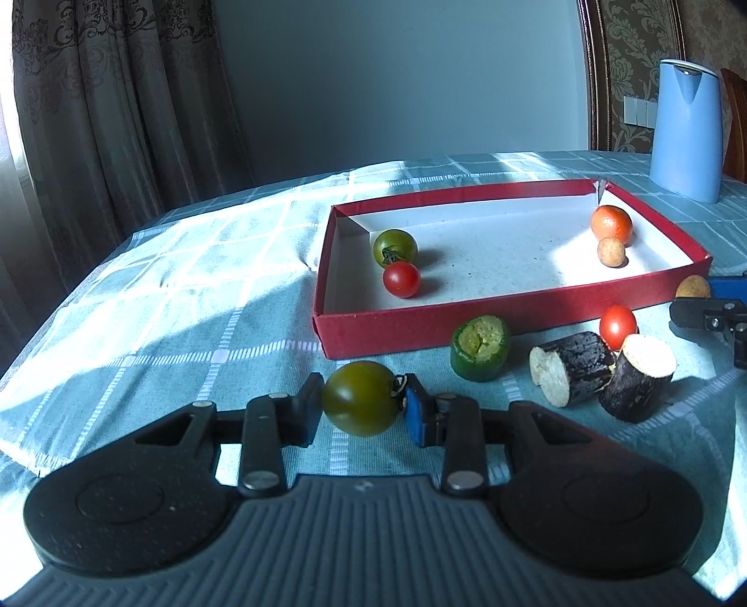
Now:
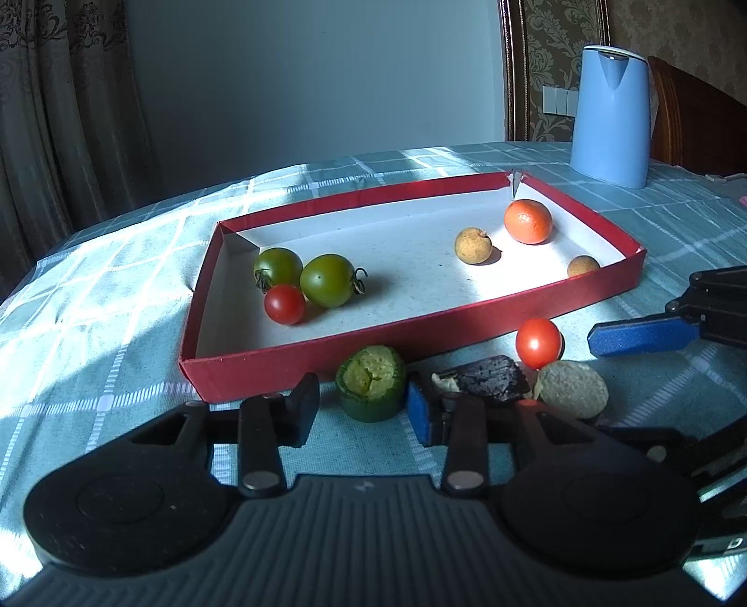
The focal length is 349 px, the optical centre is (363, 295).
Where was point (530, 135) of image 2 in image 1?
[612, 145]
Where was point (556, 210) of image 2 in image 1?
[636, 217]
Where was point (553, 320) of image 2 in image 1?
[631, 311]
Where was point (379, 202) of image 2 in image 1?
[479, 199]
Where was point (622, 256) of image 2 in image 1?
[690, 260]
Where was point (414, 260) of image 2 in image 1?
[512, 252]
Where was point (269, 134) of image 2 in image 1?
[360, 130]
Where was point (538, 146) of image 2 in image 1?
[620, 156]
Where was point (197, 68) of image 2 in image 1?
[288, 63]
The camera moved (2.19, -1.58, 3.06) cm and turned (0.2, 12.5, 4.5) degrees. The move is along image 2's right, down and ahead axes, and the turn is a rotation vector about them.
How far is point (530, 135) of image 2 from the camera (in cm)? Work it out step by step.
Same point in image 1: (612, 145)
Lens distortion: too large to triangulate
Estimated depth ≈ 91.2 cm
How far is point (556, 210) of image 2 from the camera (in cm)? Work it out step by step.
Same point in image 1: (636, 217)
Lens distortion: too large to triangulate
Estimated depth ≈ 29.7 cm
